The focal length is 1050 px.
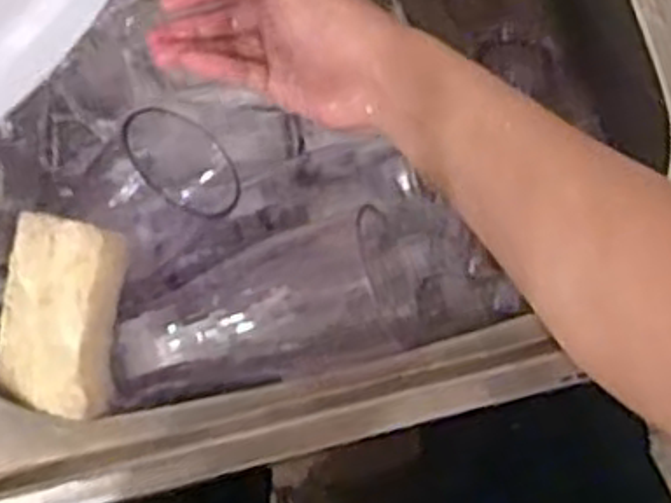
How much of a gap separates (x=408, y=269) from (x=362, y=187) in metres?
0.061

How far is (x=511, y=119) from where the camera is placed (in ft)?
1.687

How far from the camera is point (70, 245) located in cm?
53.4

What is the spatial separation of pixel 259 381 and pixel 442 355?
0.093 metres

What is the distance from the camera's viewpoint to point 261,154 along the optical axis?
26.83 inches

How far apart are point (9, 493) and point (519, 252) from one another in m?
0.277

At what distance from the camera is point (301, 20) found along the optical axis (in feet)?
1.832

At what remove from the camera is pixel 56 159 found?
594mm

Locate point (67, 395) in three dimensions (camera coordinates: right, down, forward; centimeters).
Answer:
(-13.4, 7.0, 53.4)

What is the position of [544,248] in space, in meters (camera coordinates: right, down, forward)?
(0.098, -0.002, 0.493)

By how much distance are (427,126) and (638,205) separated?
0.121 metres

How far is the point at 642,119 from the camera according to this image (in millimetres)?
586

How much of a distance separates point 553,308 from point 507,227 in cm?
4.3

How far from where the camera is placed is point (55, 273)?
0.538 m

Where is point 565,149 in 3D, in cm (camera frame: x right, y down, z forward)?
(11.0, -5.0, 50.1)

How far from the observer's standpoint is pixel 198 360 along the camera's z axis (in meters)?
0.543

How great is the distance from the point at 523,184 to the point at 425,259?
16.6 centimetres

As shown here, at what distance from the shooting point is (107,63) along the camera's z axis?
1.920 feet
